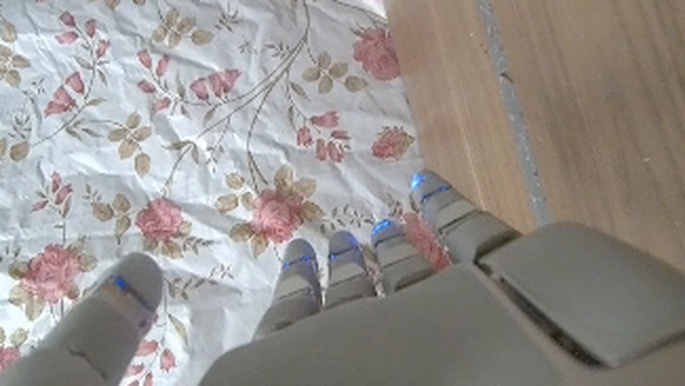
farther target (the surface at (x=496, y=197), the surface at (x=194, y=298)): the surface at (x=194, y=298)
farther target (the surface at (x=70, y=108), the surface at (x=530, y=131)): the surface at (x=70, y=108)
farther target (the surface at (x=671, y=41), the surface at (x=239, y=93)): the surface at (x=239, y=93)
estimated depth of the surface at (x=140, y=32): 525 millimeters
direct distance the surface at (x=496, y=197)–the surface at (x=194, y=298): 312 millimeters
